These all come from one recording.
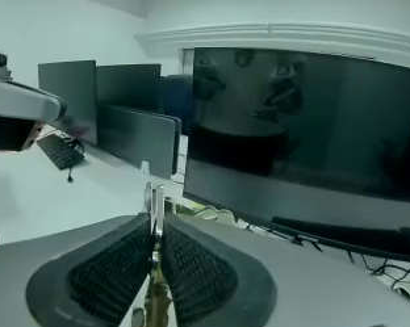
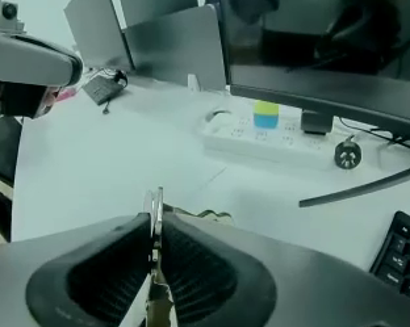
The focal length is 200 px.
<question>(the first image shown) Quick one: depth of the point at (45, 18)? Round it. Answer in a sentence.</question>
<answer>In camera coordinates, the point at (45, 18) has a depth of 1.80 m.</answer>
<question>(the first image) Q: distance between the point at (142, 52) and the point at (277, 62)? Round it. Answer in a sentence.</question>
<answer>The straight-line distance between the point at (142, 52) and the point at (277, 62) is 4.42 m.</answer>
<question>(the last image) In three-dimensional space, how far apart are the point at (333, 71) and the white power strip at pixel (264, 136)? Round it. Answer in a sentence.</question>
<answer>The distance of the point at (333, 71) from the white power strip at pixel (264, 136) is about 0.16 m.</answer>
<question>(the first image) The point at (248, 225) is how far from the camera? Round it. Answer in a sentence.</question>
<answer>The point at (248, 225) is at a depth of 0.59 m.</answer>
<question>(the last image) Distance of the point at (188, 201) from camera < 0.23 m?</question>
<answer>no</answer>
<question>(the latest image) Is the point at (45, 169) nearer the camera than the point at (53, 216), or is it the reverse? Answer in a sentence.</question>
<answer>Between the point at (45, 169) and the point at (53, 216), the lens is nearest to the point at (53, 216).</answer>
